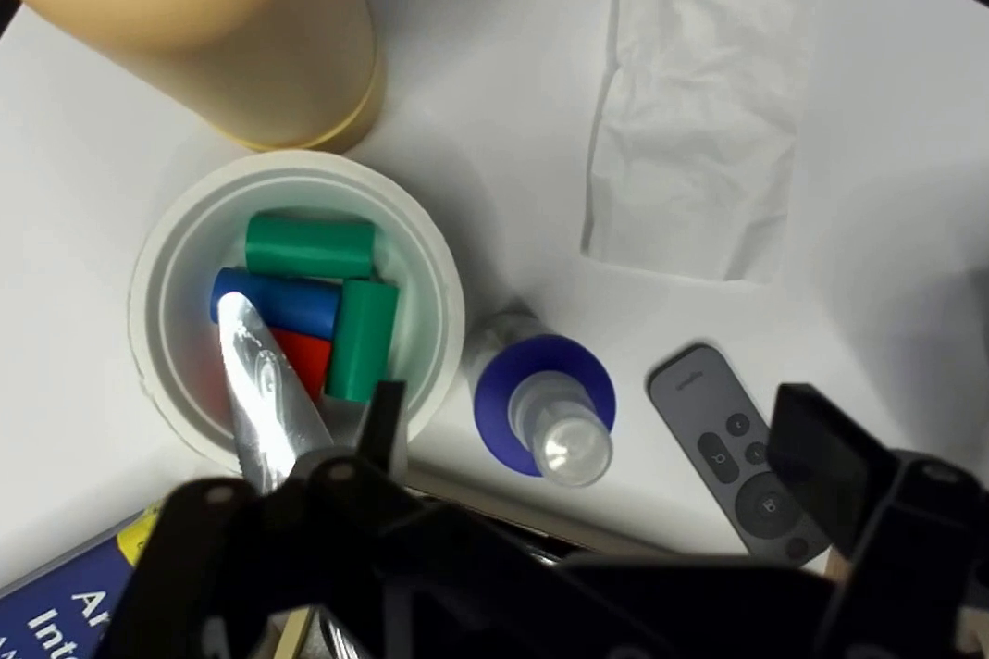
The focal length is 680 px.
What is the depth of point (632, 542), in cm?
38.1
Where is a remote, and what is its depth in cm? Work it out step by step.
Location: (707, 409)
Opposite edges: (672, 357), (806, 561)
Size in the image = √((806 - 672)² + (561 - 357)²) = 244 px
Actual size ≈ 14.2 cm
Distance = focal length · actual size / size in the image = 680 · 14.2 / 244 = 39.6 cm
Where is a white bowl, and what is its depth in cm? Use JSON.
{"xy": [155, 371], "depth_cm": 31.4}
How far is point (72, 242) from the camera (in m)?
0.364
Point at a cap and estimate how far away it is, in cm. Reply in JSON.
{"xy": [573, 451], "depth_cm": 18.8}
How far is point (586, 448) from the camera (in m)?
0.187
